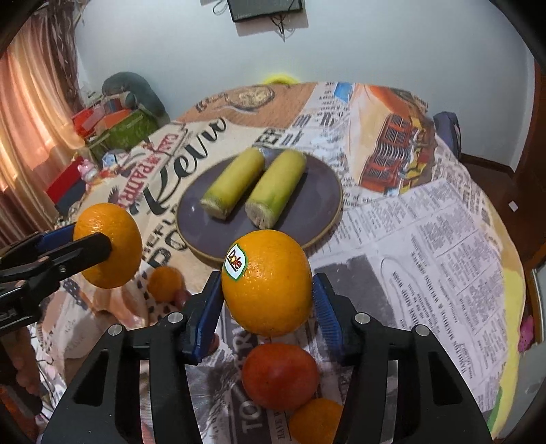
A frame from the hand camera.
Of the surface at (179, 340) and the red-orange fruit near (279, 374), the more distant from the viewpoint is the red-orange fruit near (279, 374).
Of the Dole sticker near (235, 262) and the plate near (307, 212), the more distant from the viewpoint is the plate.
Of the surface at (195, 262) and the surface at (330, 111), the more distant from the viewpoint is the surface at (330, 111).
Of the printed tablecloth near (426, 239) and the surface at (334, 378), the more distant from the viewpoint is the printed tablecloth near (426, 239).
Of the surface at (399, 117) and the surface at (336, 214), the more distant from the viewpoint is the surface at (399, 117).
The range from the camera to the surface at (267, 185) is 215 millimetres.
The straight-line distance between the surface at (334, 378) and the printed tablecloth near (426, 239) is 161 millimetres.
